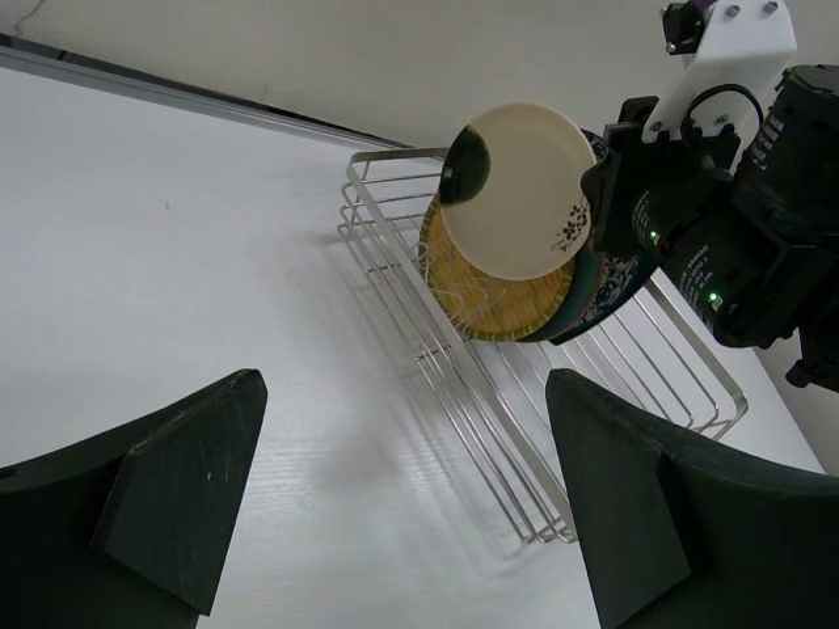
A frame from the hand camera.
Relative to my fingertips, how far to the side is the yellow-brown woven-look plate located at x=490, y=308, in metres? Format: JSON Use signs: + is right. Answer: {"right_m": 0.076}
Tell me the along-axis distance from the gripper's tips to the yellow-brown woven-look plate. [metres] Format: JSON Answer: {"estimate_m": 0.260}
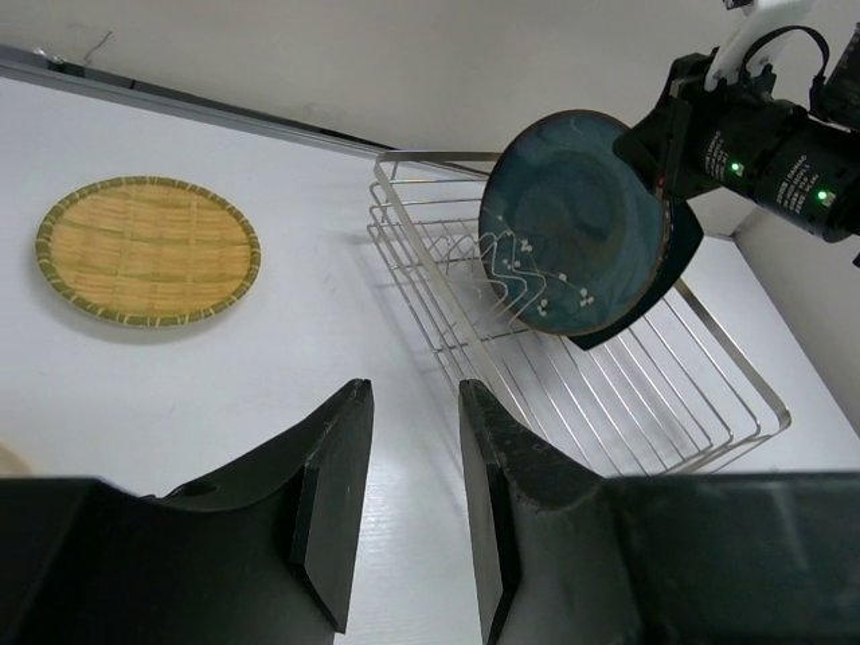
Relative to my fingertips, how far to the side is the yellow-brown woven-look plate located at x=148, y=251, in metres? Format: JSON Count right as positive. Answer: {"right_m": -0.254}
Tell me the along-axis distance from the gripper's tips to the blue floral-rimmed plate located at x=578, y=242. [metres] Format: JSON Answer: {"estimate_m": 0.307}
